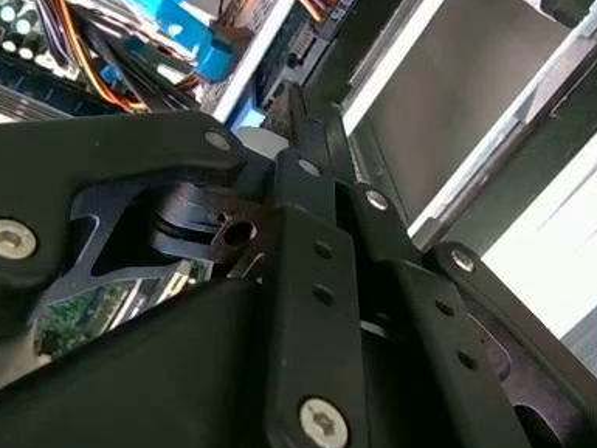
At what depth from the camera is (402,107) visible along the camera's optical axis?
0.318 meters

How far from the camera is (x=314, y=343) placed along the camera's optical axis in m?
0.079

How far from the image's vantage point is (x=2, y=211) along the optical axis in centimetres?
7.6

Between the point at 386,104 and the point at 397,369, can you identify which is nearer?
the point at 397,369

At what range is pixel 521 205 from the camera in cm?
21.1

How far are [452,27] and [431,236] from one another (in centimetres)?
13.0

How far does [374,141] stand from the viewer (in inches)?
13.07

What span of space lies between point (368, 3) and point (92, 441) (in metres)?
0.159

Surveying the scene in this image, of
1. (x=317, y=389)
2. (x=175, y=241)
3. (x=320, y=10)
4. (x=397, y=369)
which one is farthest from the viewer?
(x=320, y=10)

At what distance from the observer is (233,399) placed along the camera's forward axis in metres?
0.075

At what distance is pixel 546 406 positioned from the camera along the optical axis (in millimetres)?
108

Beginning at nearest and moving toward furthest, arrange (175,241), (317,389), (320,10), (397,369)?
(317,389) < (397,369) < (175,241) < (320,10)

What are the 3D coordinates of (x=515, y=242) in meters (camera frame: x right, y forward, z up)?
(0.155, 0.453, -0.012)

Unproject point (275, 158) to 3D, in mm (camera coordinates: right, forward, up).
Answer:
(-5, 130, 14)

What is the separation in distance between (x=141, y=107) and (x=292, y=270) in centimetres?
24.1

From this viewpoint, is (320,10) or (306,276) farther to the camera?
(320,10)

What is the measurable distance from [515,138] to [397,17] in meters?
0.054

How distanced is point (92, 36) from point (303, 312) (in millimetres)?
230

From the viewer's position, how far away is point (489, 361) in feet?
0.305

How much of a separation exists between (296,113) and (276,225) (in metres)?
0.061

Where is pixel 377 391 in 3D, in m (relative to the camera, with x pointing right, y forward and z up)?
(0.011, 0.089, -0.023)

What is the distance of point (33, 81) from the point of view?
312 mm

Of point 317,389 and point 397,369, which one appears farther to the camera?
point 397,369
